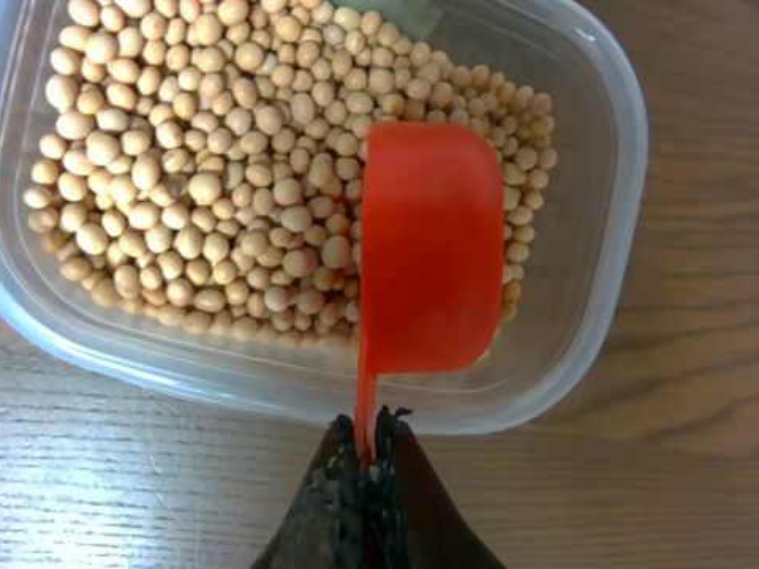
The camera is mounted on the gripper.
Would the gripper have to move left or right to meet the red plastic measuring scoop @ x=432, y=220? Right.
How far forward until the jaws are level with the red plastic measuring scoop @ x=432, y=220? Approx. 2.6cm.
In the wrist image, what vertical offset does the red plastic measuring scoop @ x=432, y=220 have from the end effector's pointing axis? Up 4.0cm.
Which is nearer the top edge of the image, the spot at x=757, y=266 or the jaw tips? The spot at x=757, y=266.
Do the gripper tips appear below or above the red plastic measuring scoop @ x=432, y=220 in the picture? Below.
